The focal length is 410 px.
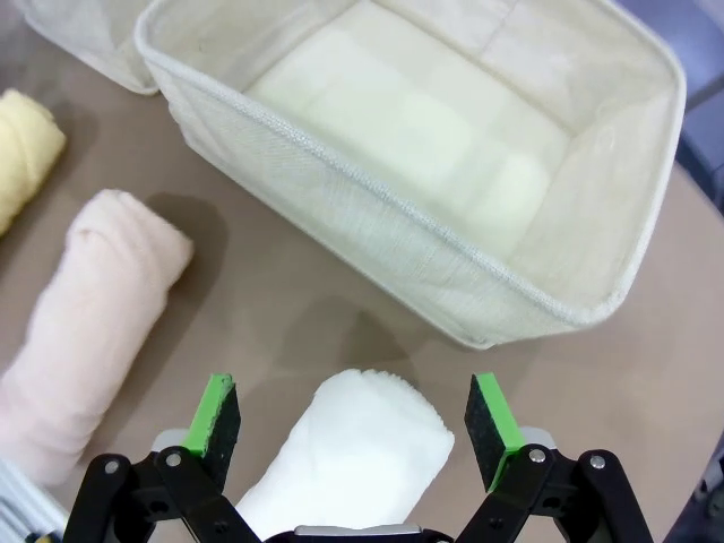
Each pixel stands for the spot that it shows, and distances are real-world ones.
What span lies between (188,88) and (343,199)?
0.308 feet

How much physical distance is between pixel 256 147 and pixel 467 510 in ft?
0.90

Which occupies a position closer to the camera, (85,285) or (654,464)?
(85,285)

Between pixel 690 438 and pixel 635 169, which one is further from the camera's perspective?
pixel 690 438

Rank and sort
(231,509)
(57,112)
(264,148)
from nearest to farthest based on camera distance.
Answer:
1. (231,509)
2. (264,148)
3. (57,112)

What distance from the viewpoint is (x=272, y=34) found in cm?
26.6

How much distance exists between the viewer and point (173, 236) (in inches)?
8.89

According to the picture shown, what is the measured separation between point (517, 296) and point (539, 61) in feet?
0.74

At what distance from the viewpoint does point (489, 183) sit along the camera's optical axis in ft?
0.95

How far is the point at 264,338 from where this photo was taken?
265mm

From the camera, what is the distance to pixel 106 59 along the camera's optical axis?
0.806ft

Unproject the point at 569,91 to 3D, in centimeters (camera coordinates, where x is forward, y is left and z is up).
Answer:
(27.5, -16.6, 15.1)

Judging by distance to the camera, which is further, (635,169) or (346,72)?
(346,72)

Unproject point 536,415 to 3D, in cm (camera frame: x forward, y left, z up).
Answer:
(27.1, -12.8, -10.0)

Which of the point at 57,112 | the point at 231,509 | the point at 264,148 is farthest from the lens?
the point at 57,112

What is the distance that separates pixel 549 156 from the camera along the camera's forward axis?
30.1 centimetres

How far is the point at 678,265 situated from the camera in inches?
11.71

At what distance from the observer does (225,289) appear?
267 mm

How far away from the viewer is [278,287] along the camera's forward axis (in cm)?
27.0

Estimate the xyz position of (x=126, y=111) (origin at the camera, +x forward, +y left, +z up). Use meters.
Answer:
(0.276, 0.194, 0.137)

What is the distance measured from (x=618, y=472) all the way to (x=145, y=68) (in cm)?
35.6

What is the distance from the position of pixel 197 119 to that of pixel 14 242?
8.70 inches

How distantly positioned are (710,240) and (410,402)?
36.0 cm
